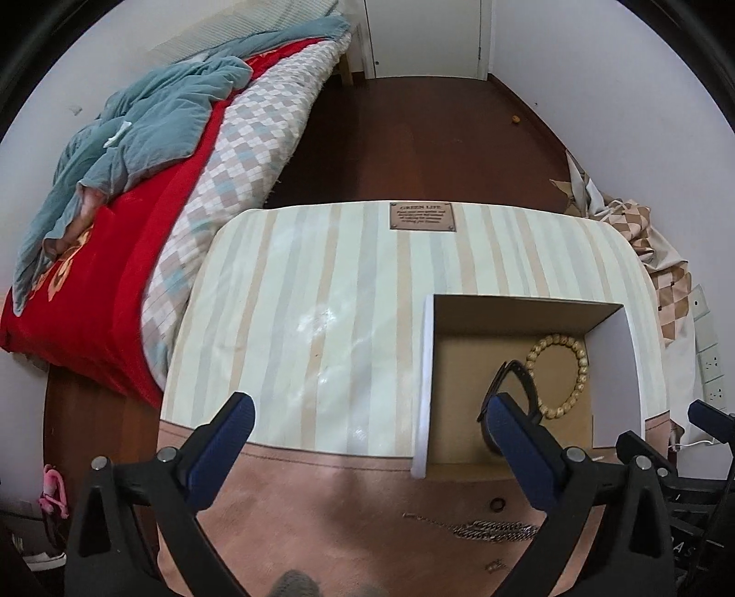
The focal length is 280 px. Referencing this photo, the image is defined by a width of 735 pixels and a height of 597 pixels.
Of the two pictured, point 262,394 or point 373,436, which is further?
point 262,394

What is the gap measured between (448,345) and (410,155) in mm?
1082

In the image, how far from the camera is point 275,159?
0.44 metres

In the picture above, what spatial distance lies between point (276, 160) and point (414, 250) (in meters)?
0.34

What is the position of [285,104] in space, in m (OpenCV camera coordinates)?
(-0.199, -0.495, 0.515)

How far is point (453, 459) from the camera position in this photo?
0.660ft

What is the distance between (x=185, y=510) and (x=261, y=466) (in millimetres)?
200

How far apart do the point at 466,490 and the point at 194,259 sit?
394mm

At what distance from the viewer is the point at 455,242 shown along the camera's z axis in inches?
11.37

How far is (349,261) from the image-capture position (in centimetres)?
29.2

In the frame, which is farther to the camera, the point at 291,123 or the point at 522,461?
the point at 291,123

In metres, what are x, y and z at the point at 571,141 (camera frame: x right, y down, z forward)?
(0.933, -0.789, 0.866)

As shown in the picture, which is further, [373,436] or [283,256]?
[283,256]

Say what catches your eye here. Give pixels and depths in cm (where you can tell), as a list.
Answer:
- box [611, 368]
- tabletop [322, 294]: 27.8 cm
- bed [141, 188]: 36.4 cm

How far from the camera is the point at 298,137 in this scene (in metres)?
0.52

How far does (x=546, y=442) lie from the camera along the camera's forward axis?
0.227 feet

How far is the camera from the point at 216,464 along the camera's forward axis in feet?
0.23

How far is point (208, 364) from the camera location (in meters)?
0.26
